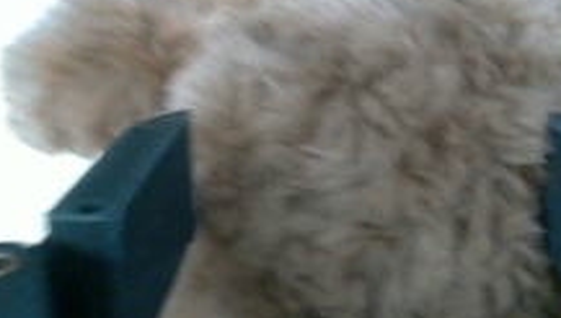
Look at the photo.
distance the brown plush teddy bear at column 383, row 244 to the spot at column 440, row 213: 1.0 cm
the spot at column 508, row 270 vs the spot at column 40, row 184 farther: the spot at column 40, row 184
depth to the brown plush teddy bear at column 383, row 244: 8.8 cm
the spot at column 440, row 213 depth from viewpoint: 8.9 cm
the spot at column 456, row 293 depth (from camera): 8.6 cm
estimated depth of the spot at column 539, row 301: 8.6 cm
